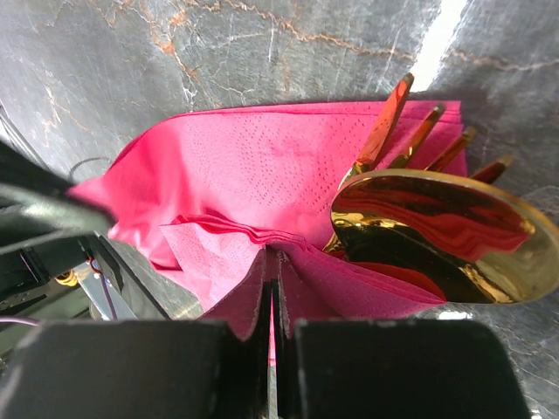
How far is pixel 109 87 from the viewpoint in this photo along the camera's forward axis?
202 mm

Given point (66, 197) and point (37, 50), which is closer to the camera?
point (66, 197)

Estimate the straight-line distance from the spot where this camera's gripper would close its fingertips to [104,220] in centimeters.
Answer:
9.0

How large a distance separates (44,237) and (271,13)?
6.38 inches

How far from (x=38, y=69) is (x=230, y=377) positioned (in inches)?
13.80

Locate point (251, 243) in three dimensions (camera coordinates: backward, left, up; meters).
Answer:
(-0.148, 0.012, -0.014)

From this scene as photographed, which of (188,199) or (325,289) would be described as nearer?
(325,289)

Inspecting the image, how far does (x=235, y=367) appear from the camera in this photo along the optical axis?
4.4cm

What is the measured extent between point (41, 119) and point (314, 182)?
390mm

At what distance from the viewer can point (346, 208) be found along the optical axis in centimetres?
9.3

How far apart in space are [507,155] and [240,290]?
74 millimetres

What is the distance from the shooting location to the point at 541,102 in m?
0.064

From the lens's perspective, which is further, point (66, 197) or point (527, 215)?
point (66, 197)

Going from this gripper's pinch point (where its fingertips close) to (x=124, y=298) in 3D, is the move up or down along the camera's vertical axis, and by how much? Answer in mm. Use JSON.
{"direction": "down", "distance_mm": 108}

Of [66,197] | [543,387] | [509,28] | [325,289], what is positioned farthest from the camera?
[66,197]

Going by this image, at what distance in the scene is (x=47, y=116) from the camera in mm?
347

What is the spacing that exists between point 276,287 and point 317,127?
0.049 metres

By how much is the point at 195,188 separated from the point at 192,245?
29 millimetres

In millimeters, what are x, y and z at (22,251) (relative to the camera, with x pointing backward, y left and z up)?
(-423, 320, -52)

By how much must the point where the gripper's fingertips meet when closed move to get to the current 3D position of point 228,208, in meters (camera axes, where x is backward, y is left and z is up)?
(-0.007, 0.021, 0.022)

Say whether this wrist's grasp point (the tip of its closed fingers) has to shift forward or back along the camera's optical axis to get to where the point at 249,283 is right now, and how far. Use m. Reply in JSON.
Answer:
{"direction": "back", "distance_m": 0.045}

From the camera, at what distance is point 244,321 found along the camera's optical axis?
0.249 ft

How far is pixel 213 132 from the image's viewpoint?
0.140 m

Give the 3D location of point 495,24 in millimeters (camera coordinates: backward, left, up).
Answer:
(-63, -41, 35)

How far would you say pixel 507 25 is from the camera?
0.062 meters

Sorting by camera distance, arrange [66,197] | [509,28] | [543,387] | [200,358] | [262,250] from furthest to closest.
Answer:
[66,197]
[262,250]
[543,387]
[509,28]
[200,358]

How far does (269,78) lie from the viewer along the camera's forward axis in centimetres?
10.9
